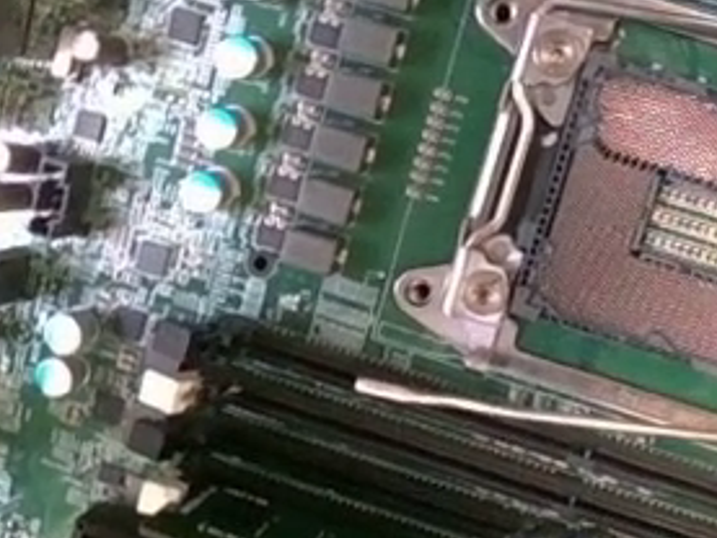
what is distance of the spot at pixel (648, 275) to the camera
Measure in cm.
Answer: 18.7 cm
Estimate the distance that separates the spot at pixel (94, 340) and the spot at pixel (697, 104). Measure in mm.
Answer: 128 mm
